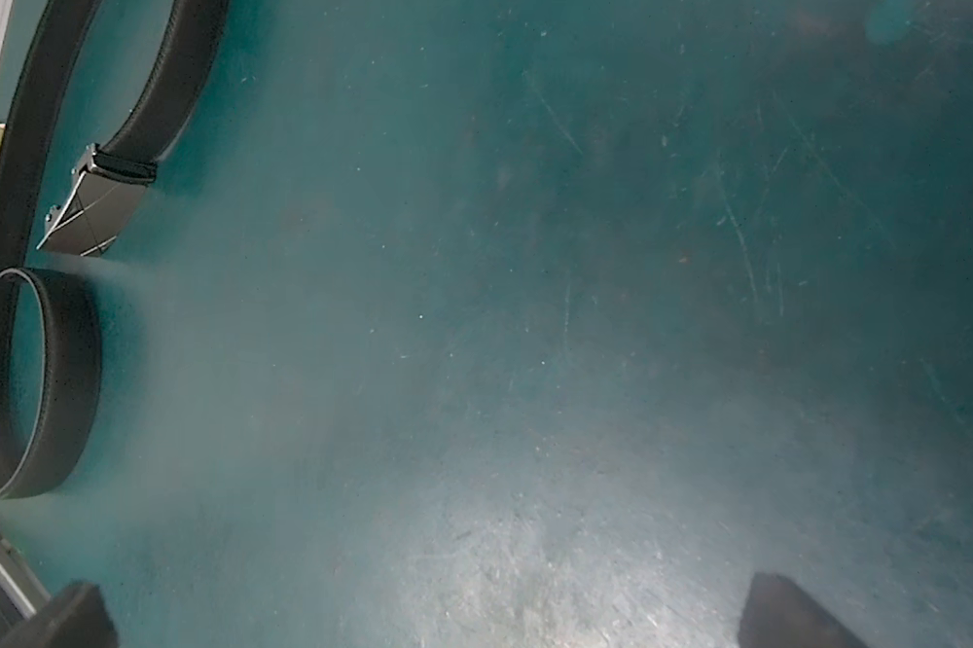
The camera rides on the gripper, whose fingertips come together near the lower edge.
> How far forward along the gripper's pointing direction does the buckle @ (107, 179) sit relative to the gripper's fingertips in cm? Roughly is fine.
32 centimeters.
> Is the belt @ (81, 232) at a distance of less than 20 centimeters from the tips of the gripper fingers? (yes/no)
No.
> For alignment with the buckle @ (107, 179), what lateral step should the arm take in cm? Roughly is fine.
Left 19 centimeters.
